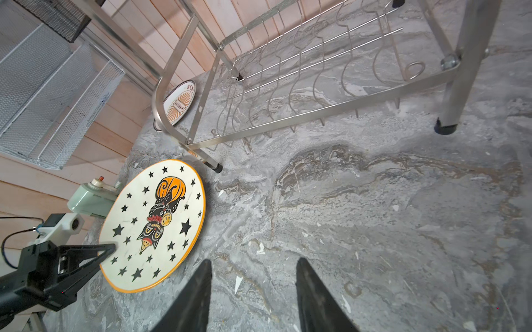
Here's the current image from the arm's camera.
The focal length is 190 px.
Pulling the white sunburst plate near (154, 220) toward the side edge of the photo it's farthest from: left or right?
a. right b. left
-> a. right
To move the white sunburst plate near (154, 220) away from the middle of the image, do I slide it left or right?
a. left b. right
-> a. left
